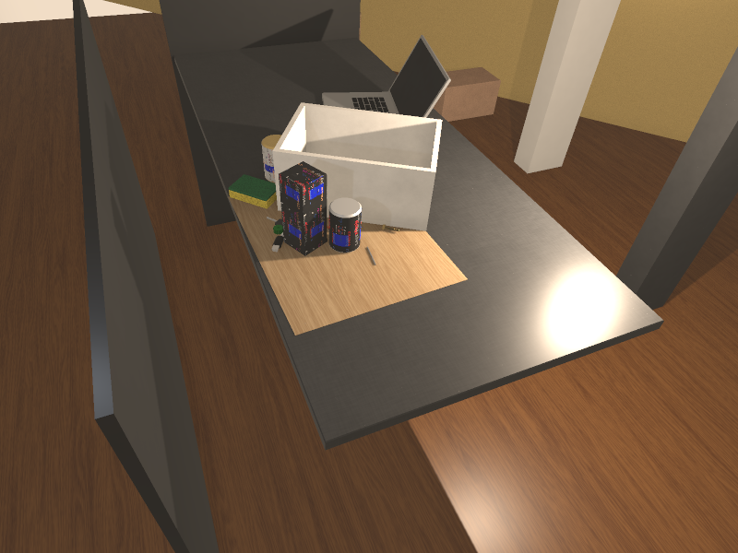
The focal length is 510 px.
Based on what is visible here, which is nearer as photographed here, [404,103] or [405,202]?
[405,202]

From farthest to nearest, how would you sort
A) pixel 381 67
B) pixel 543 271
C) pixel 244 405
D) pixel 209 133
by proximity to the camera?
pixel 381 67, pixel 244 405, pixel 209 133, pixel 543 271

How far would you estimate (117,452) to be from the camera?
2.093ft

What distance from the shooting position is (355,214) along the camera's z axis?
3.716ft

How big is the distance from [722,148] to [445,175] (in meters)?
0.955

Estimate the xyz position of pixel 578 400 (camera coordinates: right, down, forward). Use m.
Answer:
(0.792, 0.468, 1.935)

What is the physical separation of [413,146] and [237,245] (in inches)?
52.53

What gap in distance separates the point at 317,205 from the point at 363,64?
1.131 m

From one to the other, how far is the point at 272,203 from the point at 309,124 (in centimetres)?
25.4

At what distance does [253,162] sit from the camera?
1464mm

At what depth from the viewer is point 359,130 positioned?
139.0cm

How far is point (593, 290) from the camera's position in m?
1.152

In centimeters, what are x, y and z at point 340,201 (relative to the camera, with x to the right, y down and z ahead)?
(-6.4, -17.0, 116.1)

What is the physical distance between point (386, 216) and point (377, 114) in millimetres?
291

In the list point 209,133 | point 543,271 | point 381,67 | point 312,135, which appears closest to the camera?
point 543,271

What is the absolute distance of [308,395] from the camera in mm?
918

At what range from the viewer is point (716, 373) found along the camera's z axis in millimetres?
2060

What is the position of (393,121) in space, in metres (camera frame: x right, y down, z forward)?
(0.065, -0.411, 1.356)

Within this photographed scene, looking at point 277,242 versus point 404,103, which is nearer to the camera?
point 277,242

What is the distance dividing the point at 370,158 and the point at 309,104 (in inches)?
8.60

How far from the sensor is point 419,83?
1613 mm

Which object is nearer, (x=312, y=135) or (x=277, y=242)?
(x=277, y=242)

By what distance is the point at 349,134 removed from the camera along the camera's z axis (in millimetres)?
1403
